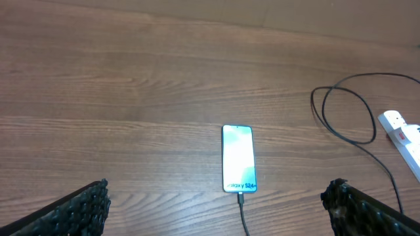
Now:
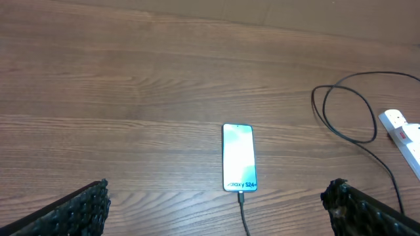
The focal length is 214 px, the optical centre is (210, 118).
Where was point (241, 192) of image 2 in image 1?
[240, 193]
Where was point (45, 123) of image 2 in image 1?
[45, 124]
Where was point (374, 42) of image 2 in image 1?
[373, 43]
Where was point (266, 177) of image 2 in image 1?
[266, 178]
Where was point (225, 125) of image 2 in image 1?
[225, 126]
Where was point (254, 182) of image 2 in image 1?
[253, 183]
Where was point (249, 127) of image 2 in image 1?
[249, 128]
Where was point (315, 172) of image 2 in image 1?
[314, 173]
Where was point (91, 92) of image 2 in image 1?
[91, 94]
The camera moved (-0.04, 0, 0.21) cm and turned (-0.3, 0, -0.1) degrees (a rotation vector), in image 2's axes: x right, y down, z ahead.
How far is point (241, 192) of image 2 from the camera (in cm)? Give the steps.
In image 1: (240, 193)
Lens distortion: small
With the camera's turn undone = (240, 193) rotated by (0.3, 0, 0.1) degrees = (240, 192)
Parallax in x = 240 - 241 = -1 px, too small to triangulate
Depth: about 45.8 cm
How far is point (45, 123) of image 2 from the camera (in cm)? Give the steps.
In image 1: (45, 124)
Lens distortion: small
With the camera's turn undone = (45, 124) rotated by (0.3, 0, 0.1) degrees = (45, 123)
Parallax in x = 45 - 45 = 0 px, too small to triangulate
Depth: about 45.1 cm
